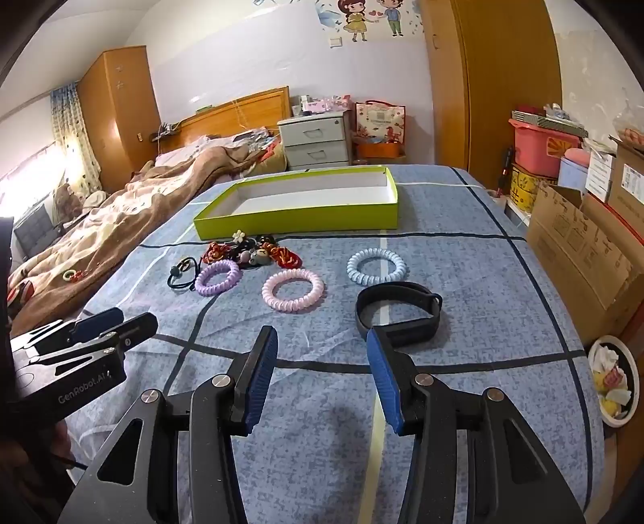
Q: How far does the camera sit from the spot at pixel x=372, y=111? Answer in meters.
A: 1.395 m from the camera.
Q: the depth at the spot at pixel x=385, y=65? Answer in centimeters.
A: I'd estimate 126.8 cm.
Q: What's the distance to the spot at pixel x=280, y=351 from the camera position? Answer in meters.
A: Looks like 0.170 m.
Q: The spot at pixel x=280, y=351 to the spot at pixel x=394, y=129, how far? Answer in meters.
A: My estimate is 1.702 m.
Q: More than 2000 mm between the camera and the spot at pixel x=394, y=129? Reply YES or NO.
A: NO
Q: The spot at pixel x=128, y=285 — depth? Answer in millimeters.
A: The spot at pixel x=128, y=285 sits about 272 mm away.
